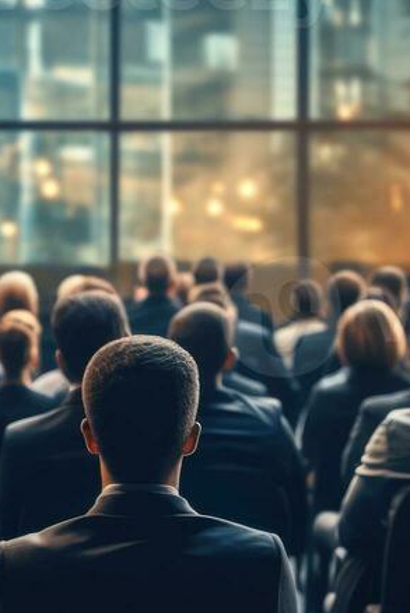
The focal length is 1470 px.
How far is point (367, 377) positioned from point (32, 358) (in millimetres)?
1222

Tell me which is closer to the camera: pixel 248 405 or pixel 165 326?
pixel 248 405

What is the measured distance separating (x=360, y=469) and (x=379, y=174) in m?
9.77

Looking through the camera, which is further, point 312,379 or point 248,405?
point 312,379

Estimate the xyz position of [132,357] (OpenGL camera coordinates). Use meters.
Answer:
(-0.11, -0.08, -2.25)

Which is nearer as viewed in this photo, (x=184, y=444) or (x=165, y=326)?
(x=184, y=444)

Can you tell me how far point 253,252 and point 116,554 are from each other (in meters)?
11.5

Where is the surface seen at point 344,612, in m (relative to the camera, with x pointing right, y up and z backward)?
(0.41, -0.89, -4.28)

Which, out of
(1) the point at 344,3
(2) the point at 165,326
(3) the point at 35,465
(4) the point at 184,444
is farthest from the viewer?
(1) the point at 344,3

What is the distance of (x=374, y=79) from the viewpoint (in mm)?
13494

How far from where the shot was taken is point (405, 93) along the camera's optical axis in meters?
13.5

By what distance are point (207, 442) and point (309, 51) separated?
9.82 m

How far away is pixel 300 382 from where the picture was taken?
7243mm

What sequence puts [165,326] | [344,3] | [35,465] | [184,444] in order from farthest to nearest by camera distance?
[344,3] > [165,326] > [35,465] > [184,444]

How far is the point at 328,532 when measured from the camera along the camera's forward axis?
5337mm

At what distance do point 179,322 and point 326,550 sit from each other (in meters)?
1.55

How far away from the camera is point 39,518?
3813mm

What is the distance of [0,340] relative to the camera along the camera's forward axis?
17.3 feet

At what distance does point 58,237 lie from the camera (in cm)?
1347

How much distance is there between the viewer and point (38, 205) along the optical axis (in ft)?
44.2

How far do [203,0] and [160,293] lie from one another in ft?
21.2

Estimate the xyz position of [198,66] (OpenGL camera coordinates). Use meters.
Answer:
(-0.07, 2.20, -13.52)

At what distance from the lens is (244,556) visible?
215 cm
